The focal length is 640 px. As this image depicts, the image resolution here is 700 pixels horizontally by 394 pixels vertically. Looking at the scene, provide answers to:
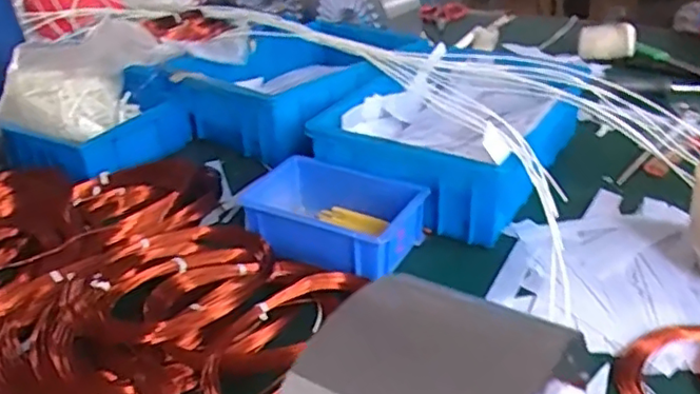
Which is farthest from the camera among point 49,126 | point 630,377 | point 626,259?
point 49,126

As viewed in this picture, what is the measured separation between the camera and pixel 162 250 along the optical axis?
526mm

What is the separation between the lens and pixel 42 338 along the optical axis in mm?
467

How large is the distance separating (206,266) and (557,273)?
0.27 metres

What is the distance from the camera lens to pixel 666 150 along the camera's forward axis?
0.70m

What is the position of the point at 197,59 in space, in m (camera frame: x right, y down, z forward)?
(-0.184, -0.166, 0.769)

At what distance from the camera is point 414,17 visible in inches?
35.47

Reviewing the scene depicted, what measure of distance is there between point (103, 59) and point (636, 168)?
600 mm

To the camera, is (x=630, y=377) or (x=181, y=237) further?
(x=181, y=237)

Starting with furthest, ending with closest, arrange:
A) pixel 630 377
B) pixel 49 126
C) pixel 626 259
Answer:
pixel 49 126, pixel 626 259, pixel 630 377

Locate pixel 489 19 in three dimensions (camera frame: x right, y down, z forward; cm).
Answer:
(25.7, -32.7, 117.4)

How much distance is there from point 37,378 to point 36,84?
36.1 centimetres

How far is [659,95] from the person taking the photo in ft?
2.71

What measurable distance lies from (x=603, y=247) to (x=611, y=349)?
118 mm

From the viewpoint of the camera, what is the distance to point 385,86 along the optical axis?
71.1 centimetres

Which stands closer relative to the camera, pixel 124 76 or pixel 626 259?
pixel 626 259

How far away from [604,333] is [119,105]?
0.57 m

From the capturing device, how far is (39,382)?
43.7 cm

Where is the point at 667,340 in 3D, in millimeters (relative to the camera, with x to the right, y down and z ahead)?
(220, 99, 440)

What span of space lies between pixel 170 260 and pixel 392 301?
338 mm

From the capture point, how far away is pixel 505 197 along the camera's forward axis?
1.722 feet

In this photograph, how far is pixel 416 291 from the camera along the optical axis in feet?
0.74

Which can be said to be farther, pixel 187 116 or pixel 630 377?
pixel 187 116
